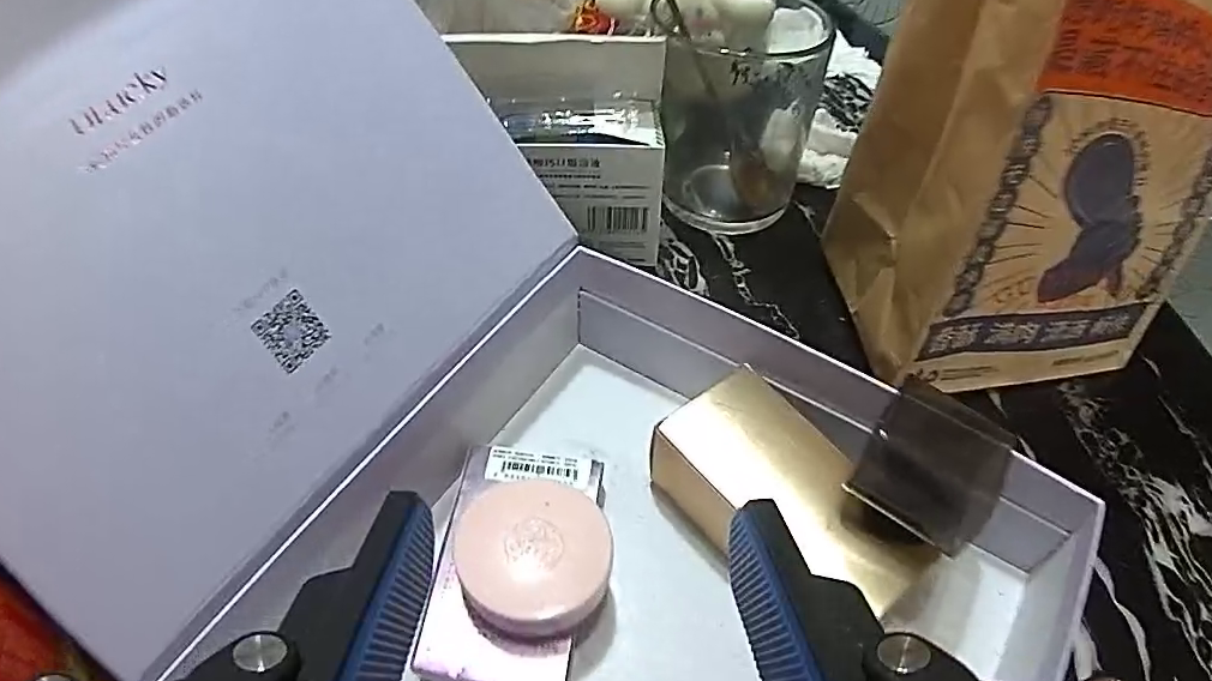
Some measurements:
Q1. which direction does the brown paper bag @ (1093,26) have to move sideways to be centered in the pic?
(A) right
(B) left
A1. (B)

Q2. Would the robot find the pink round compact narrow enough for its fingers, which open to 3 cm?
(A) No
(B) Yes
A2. (A)

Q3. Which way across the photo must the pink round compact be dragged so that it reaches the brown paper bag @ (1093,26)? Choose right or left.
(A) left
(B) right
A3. (B)

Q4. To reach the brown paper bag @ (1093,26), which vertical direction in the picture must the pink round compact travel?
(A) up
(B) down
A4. (A)

